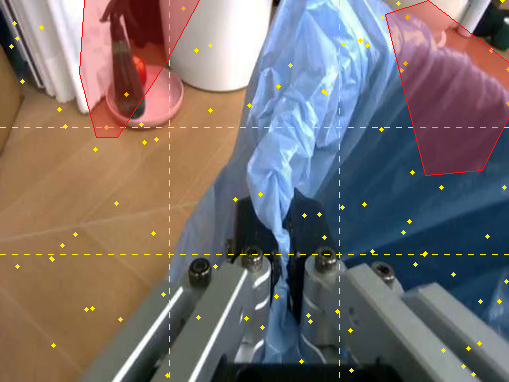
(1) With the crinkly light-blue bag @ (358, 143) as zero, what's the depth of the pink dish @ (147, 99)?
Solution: The additional distance from the camera to the pink dish @ (147, 99), beyond the crinkly light-blue bag @ (358, 143), is 57.5 centimeters.
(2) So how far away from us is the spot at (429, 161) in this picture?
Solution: From the viewpoint of this photo, the spot at (429, 161) is 19.0 centimeters away.
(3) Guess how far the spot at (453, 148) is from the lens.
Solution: The spot at (453, 148) lies at roughly 18.2 centimeters from the camera.
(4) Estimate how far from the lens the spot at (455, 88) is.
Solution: The z-distance from the camera to the spot at (455, 88) is 16.8 centimeters.
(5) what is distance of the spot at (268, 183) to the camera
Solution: From the look of it, the spot at (268, 183) is 10.0 centimeters from the camera.
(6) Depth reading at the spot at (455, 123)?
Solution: The image puts the spot at (455, 123) at a depth of 17.6 centimeters.
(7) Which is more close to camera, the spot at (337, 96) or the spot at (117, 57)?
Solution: Of the spot at (337, 96) and the spot at (117, 57), the camera is closer to the spot at (337, 96).
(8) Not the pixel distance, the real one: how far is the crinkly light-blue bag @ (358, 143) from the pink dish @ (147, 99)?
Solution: The direct distance between the crinkly light-blue bag @ (358, 143) and the pink dish @ (147, 99) works out to 71.4 centimeters.
